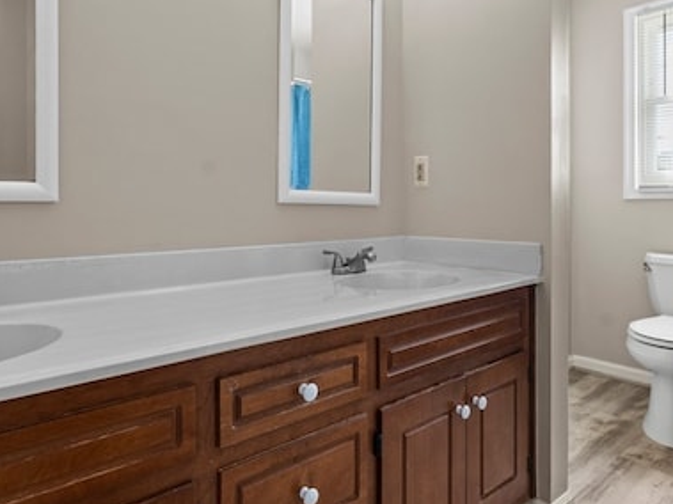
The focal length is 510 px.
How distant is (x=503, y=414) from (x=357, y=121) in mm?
1129

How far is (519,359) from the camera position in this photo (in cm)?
171

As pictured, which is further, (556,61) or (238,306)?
(556,61)

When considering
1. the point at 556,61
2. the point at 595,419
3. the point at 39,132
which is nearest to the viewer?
the point at 39,132

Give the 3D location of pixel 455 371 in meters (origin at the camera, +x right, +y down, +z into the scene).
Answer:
(0.32, 0.32, 1.45)

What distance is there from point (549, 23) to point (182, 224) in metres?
1.35

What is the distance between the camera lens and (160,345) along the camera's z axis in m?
0.84

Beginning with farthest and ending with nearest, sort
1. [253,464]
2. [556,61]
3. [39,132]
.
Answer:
[556,61]
[39,132]
[253,464]

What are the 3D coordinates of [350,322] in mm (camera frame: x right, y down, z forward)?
(27, 149, 1121)

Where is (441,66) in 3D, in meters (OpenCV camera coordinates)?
(0.40, -0.72, 1.98)

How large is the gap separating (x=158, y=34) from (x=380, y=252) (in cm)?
113

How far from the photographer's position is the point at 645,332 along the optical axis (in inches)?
94.4

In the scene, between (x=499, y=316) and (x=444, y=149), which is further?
(x=444, y=149)

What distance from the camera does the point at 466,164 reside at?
1933mm

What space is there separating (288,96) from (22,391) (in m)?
1.24

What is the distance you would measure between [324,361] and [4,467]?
0.59 metres

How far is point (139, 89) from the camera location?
1315 millimetres

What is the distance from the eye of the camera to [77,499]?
0.75 metres

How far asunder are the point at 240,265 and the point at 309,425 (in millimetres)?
628

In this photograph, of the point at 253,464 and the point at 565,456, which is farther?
the point at 565,456

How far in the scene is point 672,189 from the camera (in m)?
2.82

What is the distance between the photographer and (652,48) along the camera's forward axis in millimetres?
2873

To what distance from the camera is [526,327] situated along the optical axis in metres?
1.74
